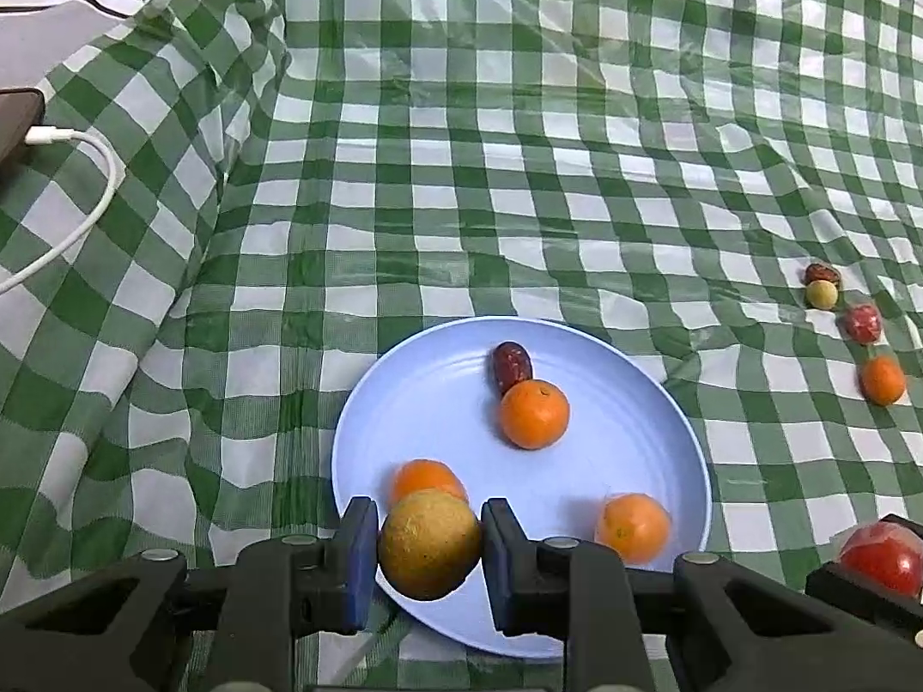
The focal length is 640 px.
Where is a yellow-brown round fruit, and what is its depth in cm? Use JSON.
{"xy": [428, 543], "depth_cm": 12.2}
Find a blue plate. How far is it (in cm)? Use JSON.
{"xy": [633, 455], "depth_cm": 34.7}
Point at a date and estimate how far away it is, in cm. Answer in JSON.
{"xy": [512, 367], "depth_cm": 36.2}
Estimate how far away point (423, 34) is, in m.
0.541
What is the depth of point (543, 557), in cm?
10.3
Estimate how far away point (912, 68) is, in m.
0.552
